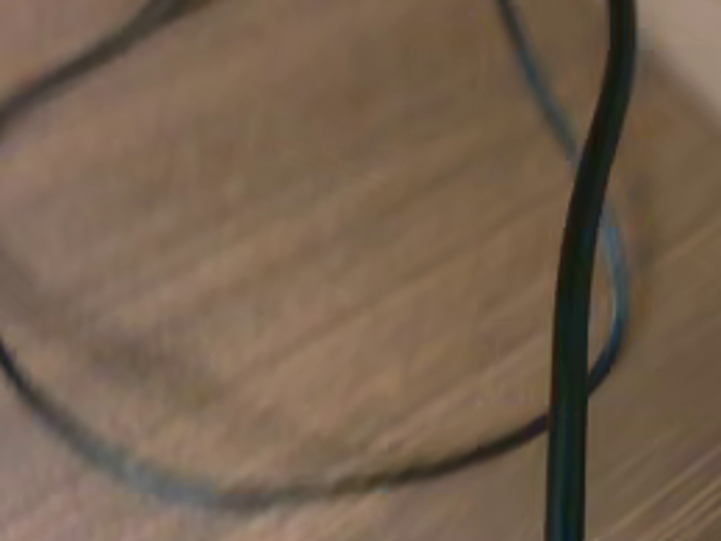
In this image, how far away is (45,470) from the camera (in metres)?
0.21

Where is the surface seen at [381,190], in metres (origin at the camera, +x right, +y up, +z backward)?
(0.007, 0.021, -0.238)

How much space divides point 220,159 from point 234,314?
0.04 meters

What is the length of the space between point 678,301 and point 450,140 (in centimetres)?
7.4

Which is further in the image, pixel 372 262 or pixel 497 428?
pixel 372 262

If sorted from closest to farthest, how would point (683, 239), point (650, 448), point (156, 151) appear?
point (650, 448)
point (683, 239)
point (156, 151)

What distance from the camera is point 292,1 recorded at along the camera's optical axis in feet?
0.87

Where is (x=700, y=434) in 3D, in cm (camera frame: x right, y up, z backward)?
(8.0, -3.9, -20.2)

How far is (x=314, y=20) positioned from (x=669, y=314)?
0.13 m

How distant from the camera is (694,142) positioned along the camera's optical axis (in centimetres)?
23.6

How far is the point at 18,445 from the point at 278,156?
9.1 cm

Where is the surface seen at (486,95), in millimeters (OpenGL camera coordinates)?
(35, 48, -248)

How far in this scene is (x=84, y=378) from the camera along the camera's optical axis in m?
0.22

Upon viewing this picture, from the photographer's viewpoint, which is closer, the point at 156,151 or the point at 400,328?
the point at 400,328

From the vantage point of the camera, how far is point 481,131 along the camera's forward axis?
0.24 meters

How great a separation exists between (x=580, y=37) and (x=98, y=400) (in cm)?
15.9

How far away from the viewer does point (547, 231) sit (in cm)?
22.9

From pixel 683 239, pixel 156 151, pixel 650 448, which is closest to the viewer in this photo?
pixel 650 448

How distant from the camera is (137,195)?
242 millimetres

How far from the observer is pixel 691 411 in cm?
20.5

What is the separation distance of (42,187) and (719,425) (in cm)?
17.7

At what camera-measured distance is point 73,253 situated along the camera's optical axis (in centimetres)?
23.7

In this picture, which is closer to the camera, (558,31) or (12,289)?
(12,289)
